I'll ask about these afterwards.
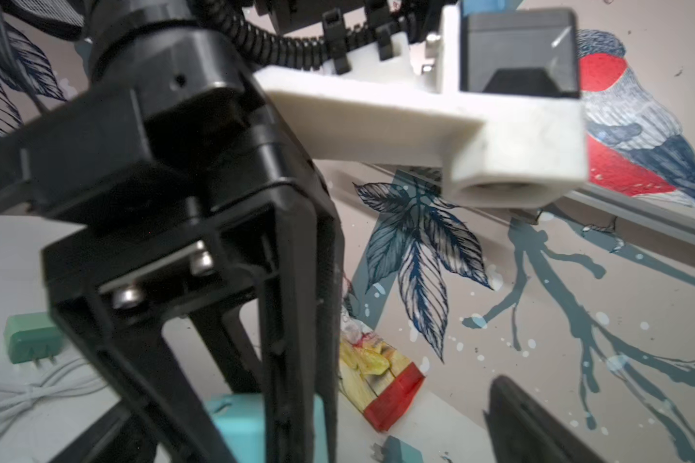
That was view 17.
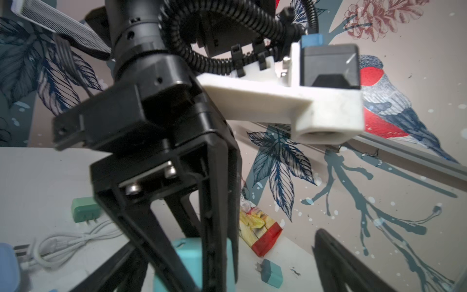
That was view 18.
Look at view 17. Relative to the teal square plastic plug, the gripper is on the right.
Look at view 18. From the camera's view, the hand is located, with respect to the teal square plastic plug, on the right.
